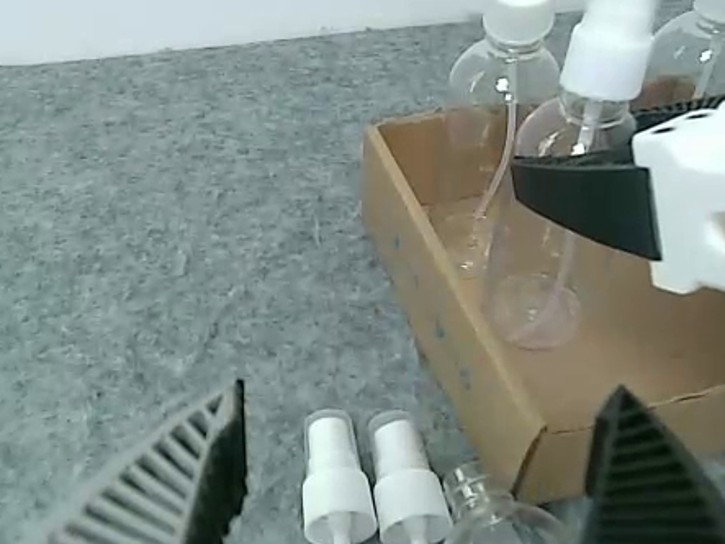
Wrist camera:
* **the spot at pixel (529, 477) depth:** 8.2 inches
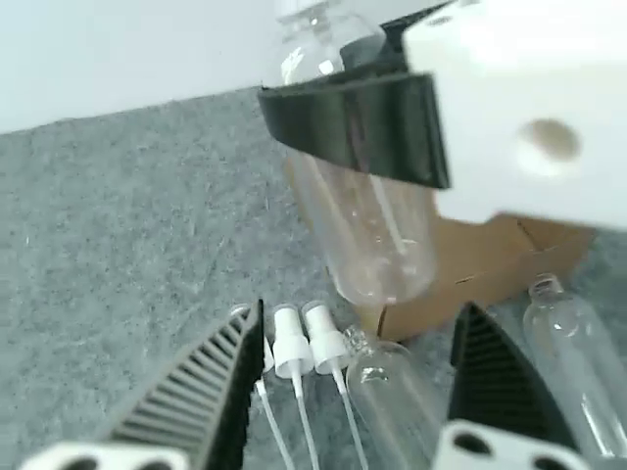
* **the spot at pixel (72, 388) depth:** 9.8 inches
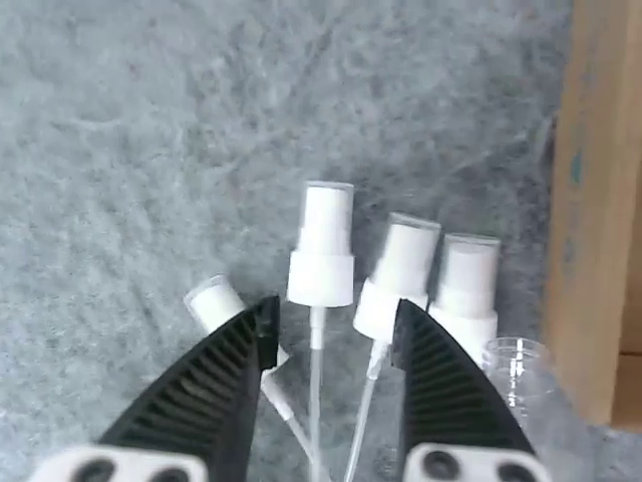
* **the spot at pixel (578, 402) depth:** 4.5 inches
